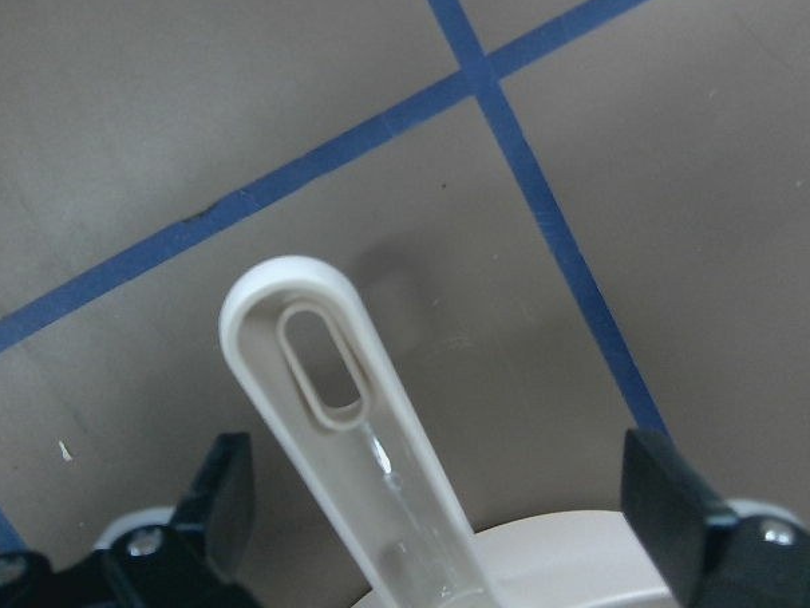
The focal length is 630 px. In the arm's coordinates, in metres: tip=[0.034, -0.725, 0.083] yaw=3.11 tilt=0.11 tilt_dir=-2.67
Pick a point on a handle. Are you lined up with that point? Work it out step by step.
Handle: at (410, 564)
Going straight down, the gripper lands at: (407, 356)
Gap right in the picture: about 0.001 m
Gap up in the picture: about -0.083 m
Picture right, in the arm's axes = (cos(yaw), sin(yaw)) = (cos(3.11), sin(3.11)) = (-1.000, 0.032)
Picture up, in the arm's axes = (-sin(yaw), cos(yaw)) = (-0.032, -1.000)
Move = gap right * picture right + gap up * picture up = 0.001 * (-1.000, 0.032) + (-0.083) * (-0.032, -1.000) = (0.002, 0.083) m
New position = tip + move = (0.034, -0.725) + (0.002, 0.083) = (0.036, -0.642) m
Distance to move = sqrt(0.002^2 + 0.083^2) = 0.083 m
Lined up (within 0.02 m)? 0.083 >= 0.02, so no
